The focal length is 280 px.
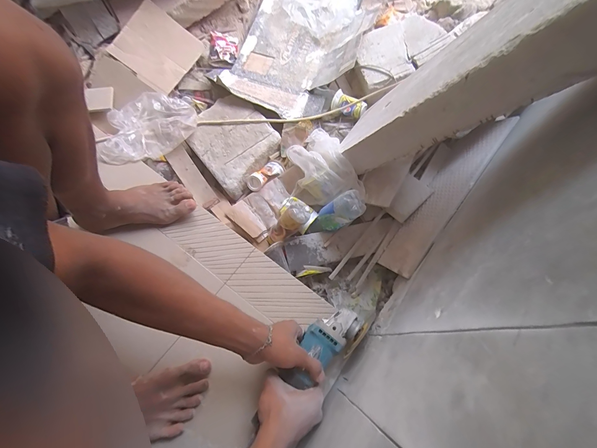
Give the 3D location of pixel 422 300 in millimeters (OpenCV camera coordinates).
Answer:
(183, 113, 414)

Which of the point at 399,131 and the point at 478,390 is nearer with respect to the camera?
the point at 478,390

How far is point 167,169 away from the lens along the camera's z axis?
29.16 inches

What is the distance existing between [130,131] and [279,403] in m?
0.703

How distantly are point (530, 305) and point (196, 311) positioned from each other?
35.1 centimetres

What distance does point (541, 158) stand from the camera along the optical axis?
354 millimetres

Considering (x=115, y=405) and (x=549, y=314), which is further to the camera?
(x=115, y=405)

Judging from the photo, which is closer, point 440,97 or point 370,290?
point 440,97

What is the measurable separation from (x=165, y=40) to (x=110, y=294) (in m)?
0.747

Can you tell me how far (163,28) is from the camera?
2.493 feet

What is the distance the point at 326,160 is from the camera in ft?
2.141

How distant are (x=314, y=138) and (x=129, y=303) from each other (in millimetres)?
543

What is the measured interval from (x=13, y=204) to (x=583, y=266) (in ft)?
1.353

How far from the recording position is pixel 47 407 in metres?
0.307

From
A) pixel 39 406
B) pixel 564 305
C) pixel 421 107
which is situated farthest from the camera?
pixel 421 107

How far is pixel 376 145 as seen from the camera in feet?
1.753

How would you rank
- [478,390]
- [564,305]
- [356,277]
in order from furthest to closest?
1. [356,277]
2. [478,390]
3. [564,305]

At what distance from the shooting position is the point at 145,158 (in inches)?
28.21

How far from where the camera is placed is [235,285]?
1.951ft

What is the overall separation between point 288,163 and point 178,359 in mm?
510

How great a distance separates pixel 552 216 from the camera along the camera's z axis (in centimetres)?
25.2

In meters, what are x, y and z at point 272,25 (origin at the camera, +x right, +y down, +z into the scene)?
(-0.081, -0.628, 0.881)

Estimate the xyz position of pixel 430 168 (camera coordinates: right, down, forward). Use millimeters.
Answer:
(316, -132, 664)
